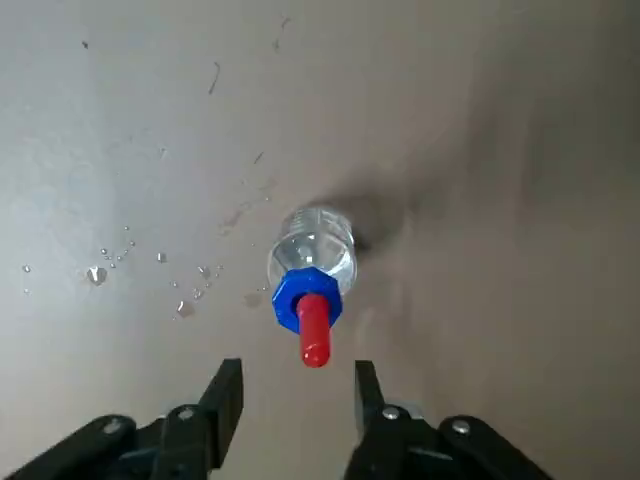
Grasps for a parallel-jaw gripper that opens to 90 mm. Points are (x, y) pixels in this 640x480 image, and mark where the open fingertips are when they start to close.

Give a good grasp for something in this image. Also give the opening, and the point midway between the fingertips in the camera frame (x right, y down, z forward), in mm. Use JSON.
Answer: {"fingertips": [[276, 320], [344, 292]], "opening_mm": 37, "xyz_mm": [-6, 31, 187]}

